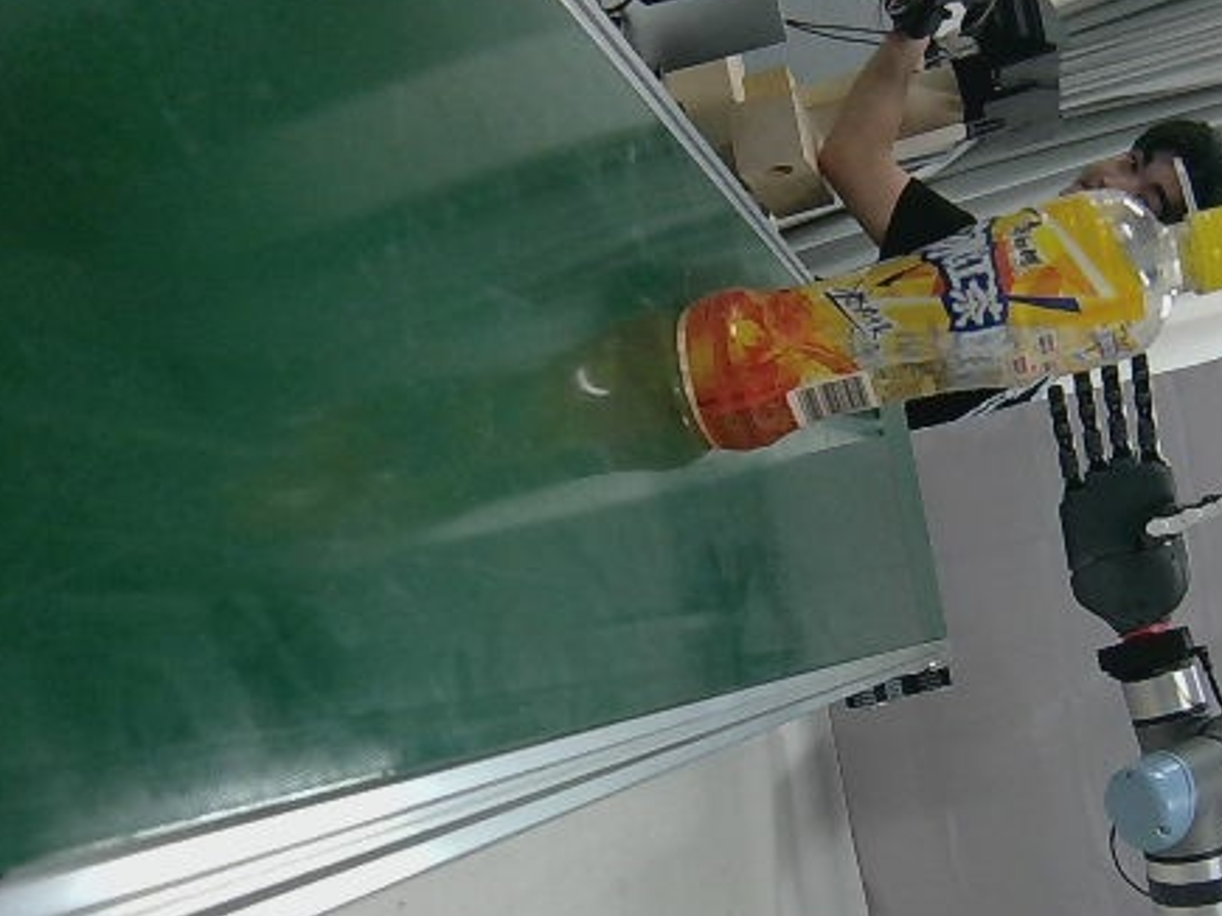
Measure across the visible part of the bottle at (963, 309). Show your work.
True size ≈ 6.1 cm
Edges: (945, 241), (985, 387)
Size in pixels = √((985 - 945)² + (387 - 241)²) = 151 px
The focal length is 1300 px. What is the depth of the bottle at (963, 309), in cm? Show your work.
Distance from the camera = focal length · true size / size in pixels = 1300 · 6.1 / 151 = 52.5 cm
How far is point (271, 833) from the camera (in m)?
0.201
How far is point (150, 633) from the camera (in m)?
0.182
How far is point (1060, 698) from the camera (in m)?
1.572
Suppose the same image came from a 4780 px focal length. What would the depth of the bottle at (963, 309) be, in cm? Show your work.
Distance from the camera = focal length · true size / size in pixels = 4780 · 6.1 / 151 = 193.1 cm
